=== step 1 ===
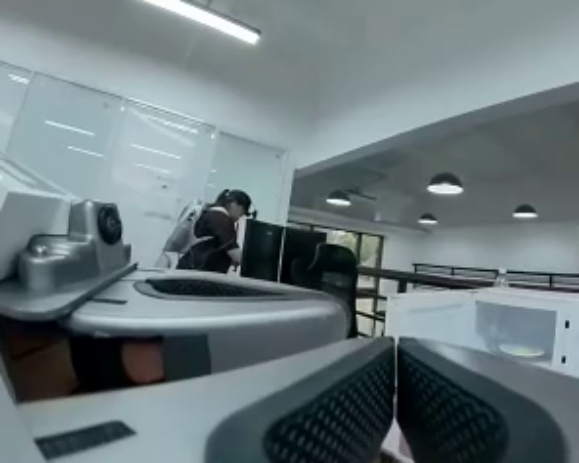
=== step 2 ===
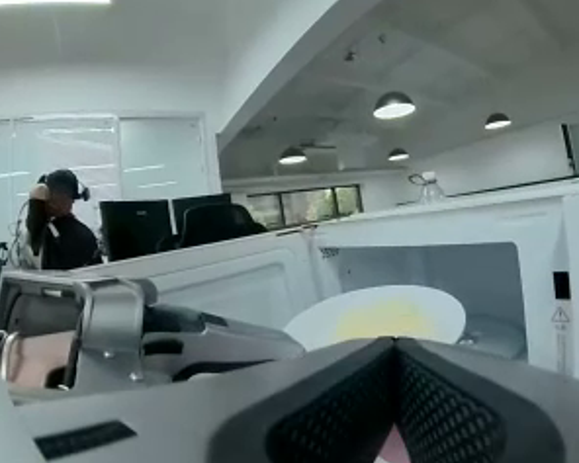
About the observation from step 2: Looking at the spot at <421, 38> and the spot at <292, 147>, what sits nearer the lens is the spot at <421, 38>.
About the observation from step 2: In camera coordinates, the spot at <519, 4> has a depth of 6.6 feet.
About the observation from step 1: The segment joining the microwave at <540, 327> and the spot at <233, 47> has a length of 13.8 feet.
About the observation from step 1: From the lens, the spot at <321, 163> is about 11.8 feet away.
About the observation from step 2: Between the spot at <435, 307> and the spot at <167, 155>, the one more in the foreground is the spot at <435, 307>.
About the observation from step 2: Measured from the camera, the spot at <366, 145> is 18.8 feet away.
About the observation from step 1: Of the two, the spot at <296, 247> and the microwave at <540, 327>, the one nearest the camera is the microwave at <540, 327>.
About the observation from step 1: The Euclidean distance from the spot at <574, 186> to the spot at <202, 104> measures 20.4 feet.
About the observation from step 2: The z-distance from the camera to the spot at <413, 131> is 17.5 feet.
